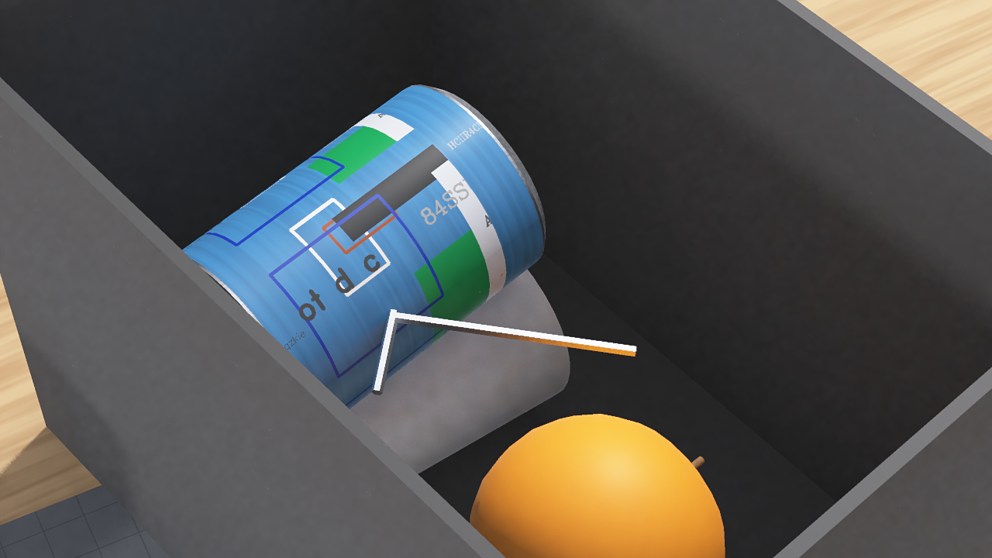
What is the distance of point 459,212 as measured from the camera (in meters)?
0.684

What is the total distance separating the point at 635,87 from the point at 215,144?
0.508 feet

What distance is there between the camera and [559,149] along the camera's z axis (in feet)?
2.630

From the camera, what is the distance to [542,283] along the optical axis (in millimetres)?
851

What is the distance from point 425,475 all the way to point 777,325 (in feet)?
0.477

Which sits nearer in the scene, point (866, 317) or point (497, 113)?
point (866, 317)

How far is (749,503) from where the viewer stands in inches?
31.11

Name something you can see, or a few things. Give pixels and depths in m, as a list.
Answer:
- hex key (480, 329): 0.668 m

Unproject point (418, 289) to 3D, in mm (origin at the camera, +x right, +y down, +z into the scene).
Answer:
(-25, 3, 679)

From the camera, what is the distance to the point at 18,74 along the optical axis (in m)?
0.673

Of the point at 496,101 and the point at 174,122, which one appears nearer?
the point at 174,122

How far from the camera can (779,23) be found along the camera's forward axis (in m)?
0.651

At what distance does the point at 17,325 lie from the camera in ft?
2.490

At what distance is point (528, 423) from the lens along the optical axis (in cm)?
81.1

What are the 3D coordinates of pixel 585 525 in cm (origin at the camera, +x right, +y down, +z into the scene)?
(2.6, 7.1, 61.4)

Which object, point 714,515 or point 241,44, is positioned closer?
point 714,515

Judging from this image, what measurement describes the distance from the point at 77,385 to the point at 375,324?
130 millimetres

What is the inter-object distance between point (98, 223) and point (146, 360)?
0.196 feet
